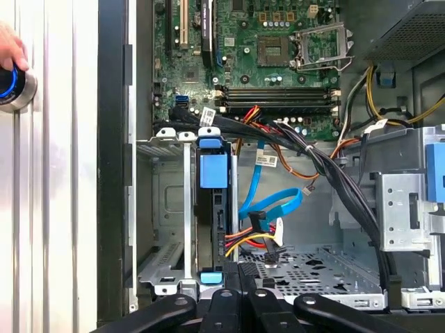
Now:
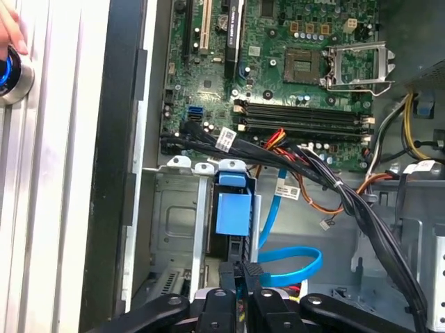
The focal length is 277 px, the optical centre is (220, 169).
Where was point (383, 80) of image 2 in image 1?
[344, 56]
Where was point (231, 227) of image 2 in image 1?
[213, 181]
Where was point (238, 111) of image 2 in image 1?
[219, 95]
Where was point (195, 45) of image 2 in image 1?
[176, 41]
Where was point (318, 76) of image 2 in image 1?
[287, 59]
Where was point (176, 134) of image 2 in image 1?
[167, 121]
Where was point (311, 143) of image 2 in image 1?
[286, 118]
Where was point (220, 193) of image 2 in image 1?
[201, 155]
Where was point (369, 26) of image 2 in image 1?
[329, 9]
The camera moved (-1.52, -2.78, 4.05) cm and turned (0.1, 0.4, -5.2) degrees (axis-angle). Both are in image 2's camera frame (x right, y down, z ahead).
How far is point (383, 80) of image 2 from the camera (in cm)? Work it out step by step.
Same point in image 1: (344, 56)
Lens distortion: small
Without the rotation = (344, 56) rotated by (-0.1, -0.4, 5.2) degrees = (351, 68)
Disparity in x = 351 - 383 = -32 px
Pixels from centre = 351 - 220 = 131 px
Depth = (focal length × move right - pixels from centre × move ahead) / disparity = (277 × (-1.52) - 131 × 4.05) / (-32) = (-421.04 - 530.55) / (-32) = -951.59 / (-32) = 29.7 cm
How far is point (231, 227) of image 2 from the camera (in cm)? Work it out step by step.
Same point in image 1: (213, 181)
Lens distortion: small
Without the rotation = (213, 181) rotated by (-0.1, -0.4, 5.2) degrees = (210, 181)
Disparity in y = 181 - 227 = -46 px
Pixels from centre = 181 - 169 = 12 px
Depth = (focal length × move down - pixels from centre × move ahead) / disparity = (277 × (-2.78) - 12 × 4.05) / (-46) = (-770.06 - 48.6) / (-46) = -818.66 / (-46) = 17.8 cm
